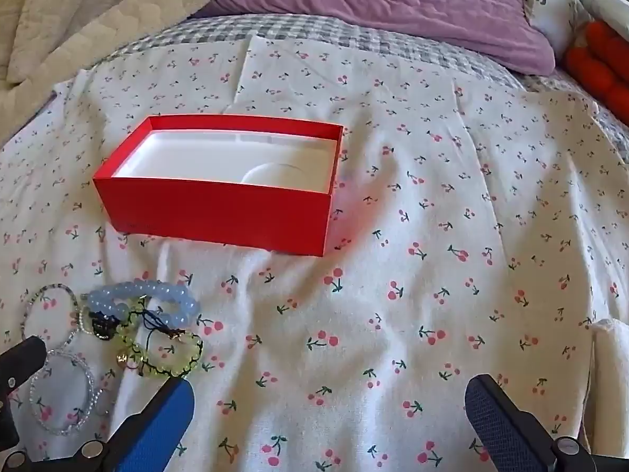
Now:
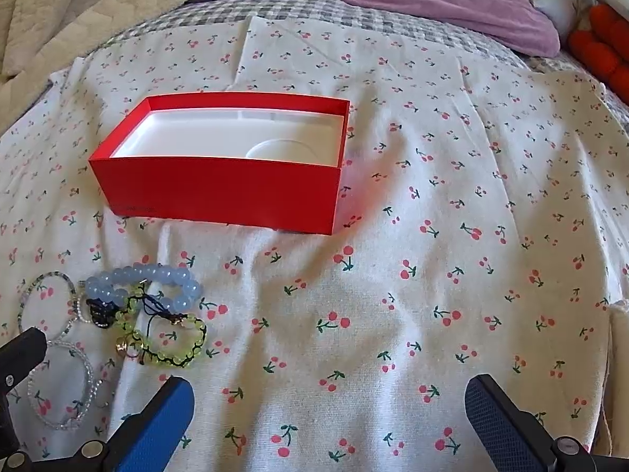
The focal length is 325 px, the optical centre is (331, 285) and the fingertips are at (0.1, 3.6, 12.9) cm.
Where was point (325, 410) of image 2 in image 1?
[313, 423]
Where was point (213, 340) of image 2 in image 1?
[209, 355]
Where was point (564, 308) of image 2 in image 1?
[548, 327]
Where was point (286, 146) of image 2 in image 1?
[281, 170]
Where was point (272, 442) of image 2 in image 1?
[262, 452]
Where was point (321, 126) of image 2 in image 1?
[315, 150]
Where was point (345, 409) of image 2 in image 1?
[332, 422]
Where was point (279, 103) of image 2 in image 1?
[276, 127]
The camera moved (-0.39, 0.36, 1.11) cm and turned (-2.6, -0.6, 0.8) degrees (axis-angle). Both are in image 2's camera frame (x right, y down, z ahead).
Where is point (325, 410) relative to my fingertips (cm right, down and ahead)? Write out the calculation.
In image 1: (313, 423)
Lens distortion: small
With the camera's turn undone = (313, 423) rotated by (2.6, 0.6, -0.8) degrees = (318, 406)
Disparity in x = 318 - 325 = -7 px, too small to triangulate
Depth by eye: about 15.6 cm
Right of the camera: about -0.3 cm
Down from the camera: about 6.3 cm
Offset = (right, down, depth) - fingertips = (-0.3, 6.3, 15.6) - (0.1, 3.6, 12.9) = (-0.4, 2.7, 2.7) cm
Would the fingertips close on that exact spot? no
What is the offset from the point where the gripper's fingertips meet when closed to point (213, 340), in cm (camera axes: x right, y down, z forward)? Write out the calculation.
In image 1: (209, 355)
Lens distortion: small
With the camera's turn undone = (209, 355) rotated by (2.6, 0.6, -0.8) degrees = (215, 341)
Disparity in x = 215 - 213 = 2 px, too small to triangulate
Depth by eye: about 18.2 cm
Right of the camera: about -7.0 cm
Down from the camera: about 3.2 cm
Offset = (right, down, depth) - fingertips = (-7.0, 3.2, 18.2) - (0.1, 3.6, 12.9) = (-7.1, -0.4, 5.3) cm
Would the fingertips close on that exact spot? no
